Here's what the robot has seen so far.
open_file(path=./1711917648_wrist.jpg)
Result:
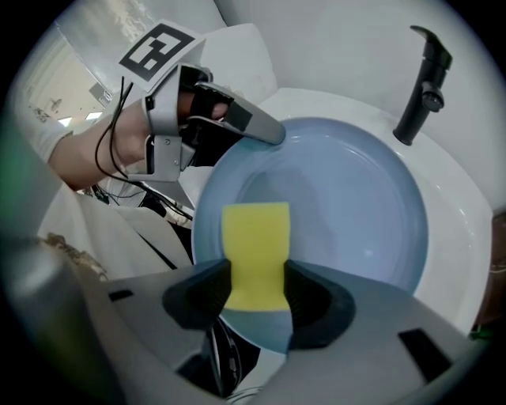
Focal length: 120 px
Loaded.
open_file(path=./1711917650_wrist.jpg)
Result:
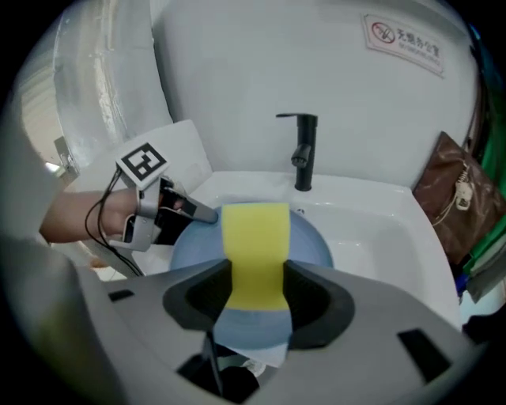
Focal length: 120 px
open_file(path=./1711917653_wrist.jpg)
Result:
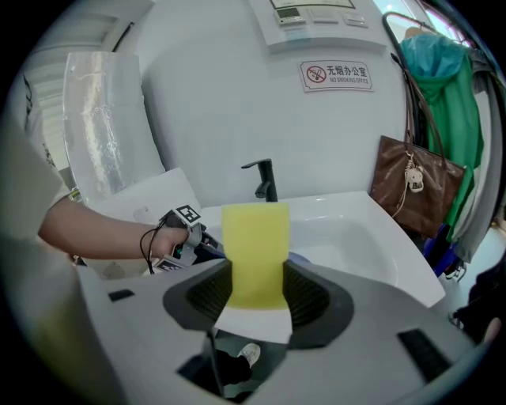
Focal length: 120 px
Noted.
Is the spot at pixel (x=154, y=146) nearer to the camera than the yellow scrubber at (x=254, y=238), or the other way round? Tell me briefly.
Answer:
the yellow scrubber at (x=254, y=238)
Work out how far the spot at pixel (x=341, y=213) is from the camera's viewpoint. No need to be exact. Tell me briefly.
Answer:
I'd estimate 32 centimeters.
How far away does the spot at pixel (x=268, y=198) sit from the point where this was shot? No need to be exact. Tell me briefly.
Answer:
38 centimeters from the camera.
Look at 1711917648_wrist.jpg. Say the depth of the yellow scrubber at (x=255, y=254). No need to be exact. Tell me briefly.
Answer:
Roughly 10 centimeters from the viewpoint.
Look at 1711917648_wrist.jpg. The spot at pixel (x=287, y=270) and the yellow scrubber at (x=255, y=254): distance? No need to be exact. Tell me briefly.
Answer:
Straight line: 3 centimeters.
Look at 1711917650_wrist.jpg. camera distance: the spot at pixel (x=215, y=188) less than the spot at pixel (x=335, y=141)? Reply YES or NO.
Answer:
NO
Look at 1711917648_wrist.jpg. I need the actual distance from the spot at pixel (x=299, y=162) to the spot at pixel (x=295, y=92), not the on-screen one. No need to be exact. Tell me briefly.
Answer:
Around 29 centimeters.
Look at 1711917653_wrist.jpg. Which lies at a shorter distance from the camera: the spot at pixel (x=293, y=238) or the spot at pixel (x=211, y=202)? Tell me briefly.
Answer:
The spot at pixel (x=293, y=238), I think.
